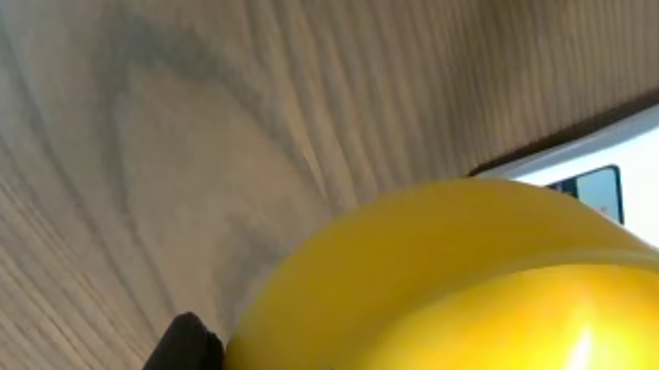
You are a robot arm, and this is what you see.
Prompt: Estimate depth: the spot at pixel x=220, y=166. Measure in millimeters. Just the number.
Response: 257

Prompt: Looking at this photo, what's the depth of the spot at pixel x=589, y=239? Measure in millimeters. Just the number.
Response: 88

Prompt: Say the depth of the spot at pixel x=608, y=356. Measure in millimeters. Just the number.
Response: 112

